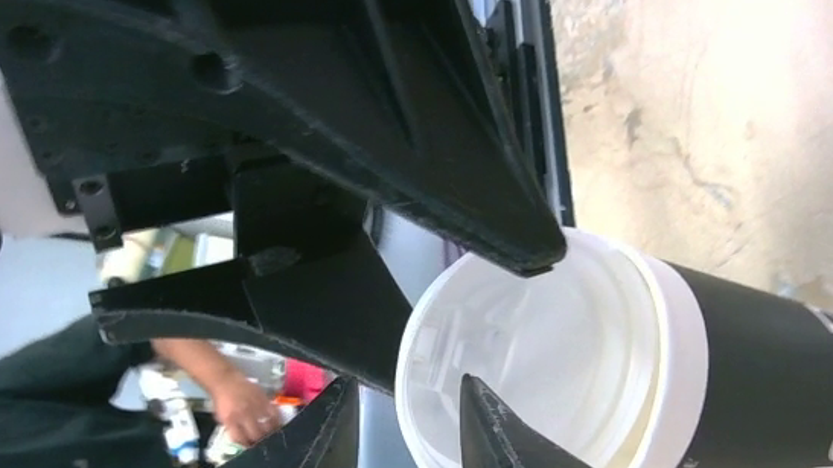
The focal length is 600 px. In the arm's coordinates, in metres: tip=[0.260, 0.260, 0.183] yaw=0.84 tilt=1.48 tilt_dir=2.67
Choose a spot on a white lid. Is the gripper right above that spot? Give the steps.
White lid: pixel (561, 342)
Spot straight below the gripper: (621, 411)
Offset right in the picture ≈ -0.004 m
Offset up in the picture ≈ 0.021 m
Picture right, in the arm's axes = (cos(yaw), sin(yaw)) = (cos(0.84), sin(0.84)) = (0.667, 0.745)
Picture up, in the arm's axes = (-sin(yaw), cos(yaw)) = (-0.745, 0.667)
Move = offset right * picture right + offset up * picture up = -0.004 * (0.667, 0.745) + 0.021 * (-0.745, 0.667) = (-0.018, 0.011) m
Target = tip + move = (0.260, 0.260) + (-0.018, 0.011) = (0.242, 0.271) m
Distance to move = sqrt((-0.018)^2 + 0.011^2) = 0.021 m
Lined up (within 0.02 m)? 0.021 >= 0.02, so no
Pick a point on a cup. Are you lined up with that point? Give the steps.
Cup: pixel (690, 383)
Spot straight below the gripper: (621, 411)
Offset right in the picture ≈ 0.019 m
Offset up in the picture ≈ 0.003 m
Picture right, in the arm's axes = (cos(yaw), sin(yaw)) = (cos(0.84), sin(0.84)) = (0.667, 0.745)
Picture up, in the arm's axes = (-sin(yaw), cos(yaw)) = (-0.745, 0.667)
Move = offset right * picture right + offset up * picture up = 0.019 * (0.667, 0.745) + 0.003 * (-0.745, 0.667) = (0.010, 0.016) m
Target = tip + move = (0.260, 0.260) + (0.010, 0.016) = (0.270, 0.276) m
Distance to move = sqrt(0.010^2 + 0.016^2) = 0.019 m
Lined up (within 0.02 m)? 0.019 < 0.02, so yes
